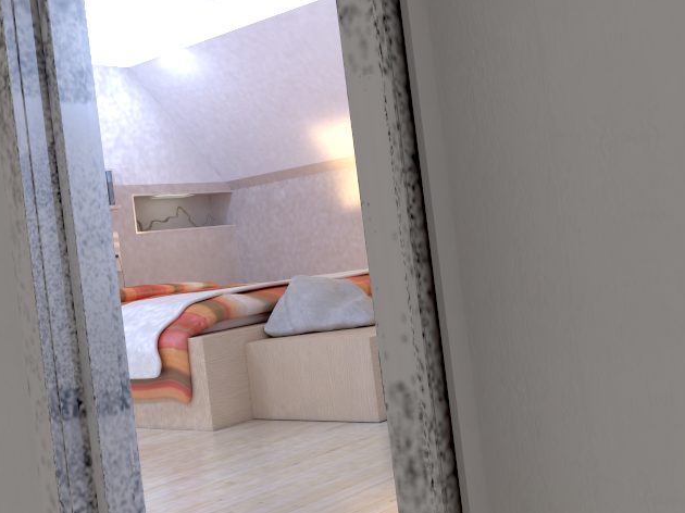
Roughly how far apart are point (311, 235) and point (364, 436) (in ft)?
14.2

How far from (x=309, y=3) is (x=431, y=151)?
4.82 meters

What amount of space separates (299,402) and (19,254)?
71.3 inches

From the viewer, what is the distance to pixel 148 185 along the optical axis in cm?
735

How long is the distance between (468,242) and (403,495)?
1.30 ft

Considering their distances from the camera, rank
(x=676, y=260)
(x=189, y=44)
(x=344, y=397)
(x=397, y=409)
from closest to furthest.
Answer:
(x=676, y=260) < (x=397, y=409) < (x=344, y=397) < (x=189, y=44)

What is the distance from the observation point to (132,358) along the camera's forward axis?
385 centimetres

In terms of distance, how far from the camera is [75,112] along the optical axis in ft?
6.77

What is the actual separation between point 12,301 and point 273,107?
4.77 meters

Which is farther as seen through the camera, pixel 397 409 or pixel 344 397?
pixel 344 397

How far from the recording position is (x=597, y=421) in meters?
1.39

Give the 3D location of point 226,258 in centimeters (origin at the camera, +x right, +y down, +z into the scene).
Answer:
(-95, 1, 789)

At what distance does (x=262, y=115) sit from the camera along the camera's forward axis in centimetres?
711

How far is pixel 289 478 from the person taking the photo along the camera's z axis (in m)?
2.73

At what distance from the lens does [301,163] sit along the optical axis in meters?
7.36

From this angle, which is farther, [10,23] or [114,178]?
[114,178]

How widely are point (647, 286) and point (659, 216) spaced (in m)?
0.10

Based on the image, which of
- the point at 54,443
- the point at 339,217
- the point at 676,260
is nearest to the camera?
the point at 676,260

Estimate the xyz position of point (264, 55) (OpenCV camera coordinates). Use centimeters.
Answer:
(-53, -138, 661)

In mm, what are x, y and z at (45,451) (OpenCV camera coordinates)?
(-618, 406, 2019)

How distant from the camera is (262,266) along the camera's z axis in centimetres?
784

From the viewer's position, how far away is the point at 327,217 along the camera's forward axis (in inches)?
289
